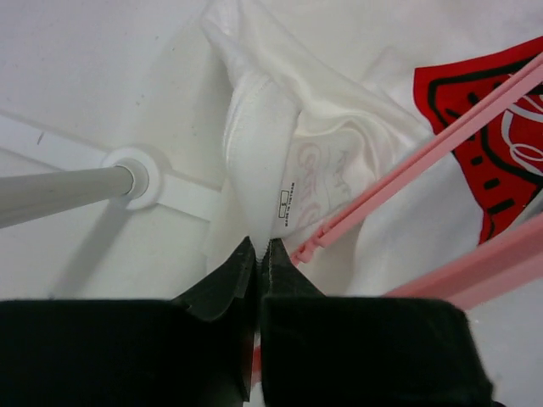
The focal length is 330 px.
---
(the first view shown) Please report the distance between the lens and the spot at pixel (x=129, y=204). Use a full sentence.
The spot at pixel (x=129, y=204) has a depth from the camera of 290 mm.
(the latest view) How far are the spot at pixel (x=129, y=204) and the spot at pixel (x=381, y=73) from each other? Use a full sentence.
The distance separating the spot at pixel (x=129, y=204) and the spot at pixel (x=381, y=73) is roughly 245 mm.
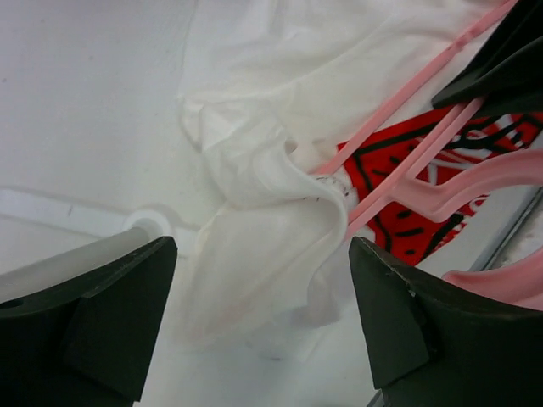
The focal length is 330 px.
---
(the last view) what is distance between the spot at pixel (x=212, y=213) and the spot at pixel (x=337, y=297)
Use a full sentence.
From the spot at pixel (x=212, y=213) to the spot at pixel (x=337, y=297) it is 162 mm.
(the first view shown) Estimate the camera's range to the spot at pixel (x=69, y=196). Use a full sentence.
Along the camera's viewing axis, the spot at pixel (x=69, y=196) is 190 mm out.
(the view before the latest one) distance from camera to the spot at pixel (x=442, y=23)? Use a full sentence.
The depth of the spot at pixel (x=442, y=23) is 280 mm.
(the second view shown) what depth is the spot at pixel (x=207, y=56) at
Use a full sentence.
Judging by eye, the spot at pixel (x=207, y=56) is 336 mm from the camera.
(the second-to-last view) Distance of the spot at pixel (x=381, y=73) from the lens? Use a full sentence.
In camera coordinates, the spot at pixel (x=381, y=73) has a depth of 280 mm.
